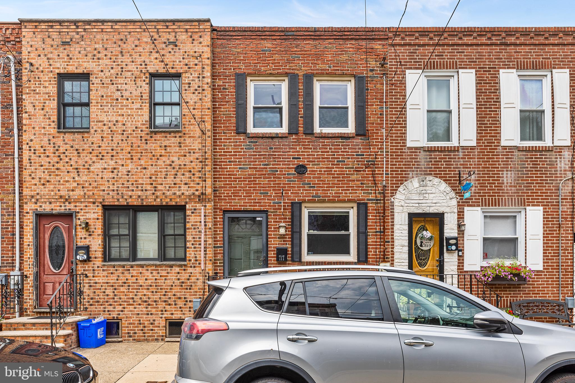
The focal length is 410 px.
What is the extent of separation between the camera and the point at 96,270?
8766 millimetres

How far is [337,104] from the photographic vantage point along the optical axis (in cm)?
932

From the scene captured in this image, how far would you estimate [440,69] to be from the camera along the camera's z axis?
920 cm

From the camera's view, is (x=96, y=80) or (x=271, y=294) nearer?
(x=271, y=294)

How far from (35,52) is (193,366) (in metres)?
8.29

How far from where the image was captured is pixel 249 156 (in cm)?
912

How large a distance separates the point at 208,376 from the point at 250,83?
6.87 m

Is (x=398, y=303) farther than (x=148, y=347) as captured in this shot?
No

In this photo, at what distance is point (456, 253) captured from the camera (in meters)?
8.91

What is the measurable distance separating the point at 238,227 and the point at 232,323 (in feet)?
17.0

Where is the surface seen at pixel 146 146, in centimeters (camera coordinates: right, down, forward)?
(-310, -98, 891)

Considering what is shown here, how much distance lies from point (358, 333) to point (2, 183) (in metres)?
8.66

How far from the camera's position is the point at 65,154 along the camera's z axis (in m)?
8.86

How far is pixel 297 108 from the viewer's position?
919 cm

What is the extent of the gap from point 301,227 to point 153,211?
3.33m

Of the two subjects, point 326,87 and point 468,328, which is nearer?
point 468,328

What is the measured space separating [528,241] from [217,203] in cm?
691

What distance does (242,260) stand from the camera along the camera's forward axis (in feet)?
29.9

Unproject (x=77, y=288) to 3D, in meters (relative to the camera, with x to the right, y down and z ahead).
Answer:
(-4.50, 2.08, 8.66)

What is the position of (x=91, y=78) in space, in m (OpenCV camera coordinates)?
(-4.32, -2.50, 8.94)

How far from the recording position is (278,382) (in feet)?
13.1
